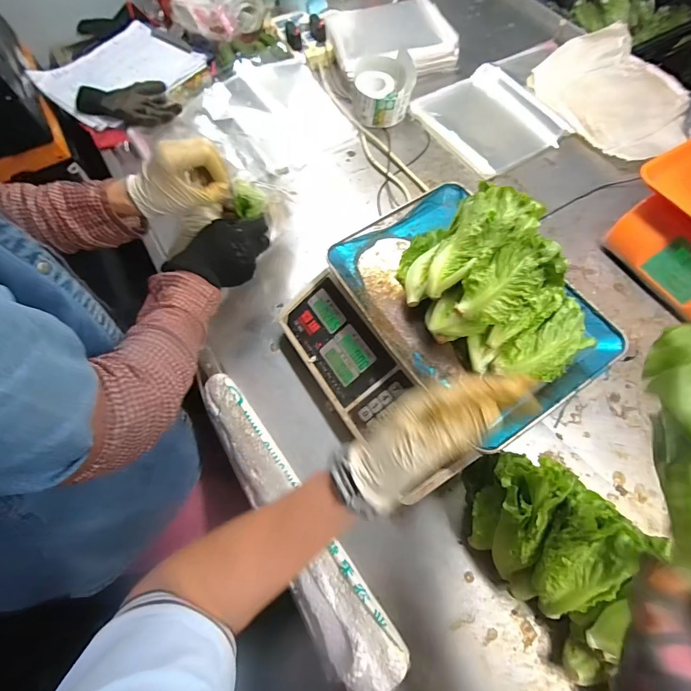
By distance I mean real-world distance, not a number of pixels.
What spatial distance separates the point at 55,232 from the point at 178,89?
1.821 ft

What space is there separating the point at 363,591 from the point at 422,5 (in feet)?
3.78

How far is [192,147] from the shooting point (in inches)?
15.65

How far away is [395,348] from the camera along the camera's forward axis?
439 millimetres

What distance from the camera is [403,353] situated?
441mm

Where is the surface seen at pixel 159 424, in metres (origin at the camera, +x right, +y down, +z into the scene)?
(-0.170, 0.073, 0.335)

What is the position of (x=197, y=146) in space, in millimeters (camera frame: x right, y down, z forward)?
(-162, -217, 400)

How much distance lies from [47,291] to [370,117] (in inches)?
26.65

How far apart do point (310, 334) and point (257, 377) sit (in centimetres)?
10.5

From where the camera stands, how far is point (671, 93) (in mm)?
731

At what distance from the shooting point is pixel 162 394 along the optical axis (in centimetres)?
33.2

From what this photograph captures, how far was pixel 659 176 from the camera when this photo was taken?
0.52 meters

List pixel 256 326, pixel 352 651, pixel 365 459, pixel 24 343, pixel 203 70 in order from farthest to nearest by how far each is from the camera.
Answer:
pixel 203 70, pixel 256 326, pixel 352 651, pixel 365 459, pixel 24 343

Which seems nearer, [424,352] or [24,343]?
[24,343]

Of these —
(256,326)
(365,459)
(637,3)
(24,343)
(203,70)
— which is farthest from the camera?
(637,3)

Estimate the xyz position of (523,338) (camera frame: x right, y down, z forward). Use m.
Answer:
(0.201, -0.007, 0.409)

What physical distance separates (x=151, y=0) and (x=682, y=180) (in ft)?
3.84

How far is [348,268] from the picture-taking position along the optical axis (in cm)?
49.0

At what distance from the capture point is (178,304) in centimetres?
39.1

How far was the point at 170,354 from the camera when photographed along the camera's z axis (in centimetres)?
36.2

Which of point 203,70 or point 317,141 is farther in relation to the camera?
point 203,70

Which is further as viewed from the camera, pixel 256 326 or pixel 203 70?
pixel 203 70

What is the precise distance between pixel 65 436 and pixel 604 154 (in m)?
0.92
